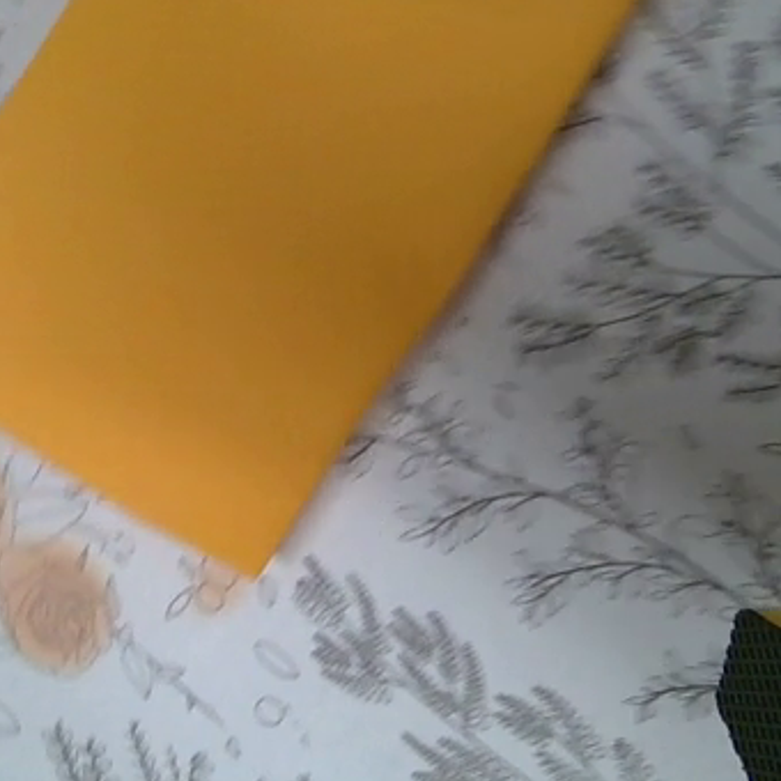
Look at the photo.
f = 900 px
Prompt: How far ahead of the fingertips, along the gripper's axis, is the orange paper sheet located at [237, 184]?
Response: ~4.3 inches

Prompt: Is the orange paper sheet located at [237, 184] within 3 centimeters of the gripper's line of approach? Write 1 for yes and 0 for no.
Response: 1

